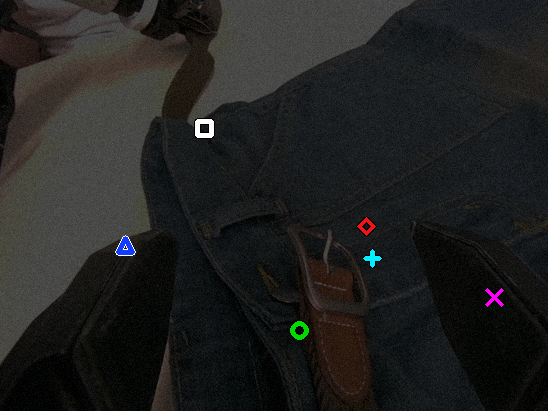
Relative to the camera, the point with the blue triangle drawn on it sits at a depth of 78 millimetres.
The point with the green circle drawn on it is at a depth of 143 millimetres.
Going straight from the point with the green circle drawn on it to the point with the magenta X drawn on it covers 90 millimetres.
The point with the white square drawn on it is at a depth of 271 millimetres.
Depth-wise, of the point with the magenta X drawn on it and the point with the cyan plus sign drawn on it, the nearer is the point with the magenta X drawn on it.
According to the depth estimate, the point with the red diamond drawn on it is 203 millimetres from the camera.
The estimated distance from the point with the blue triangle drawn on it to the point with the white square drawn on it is 205 millimetres.
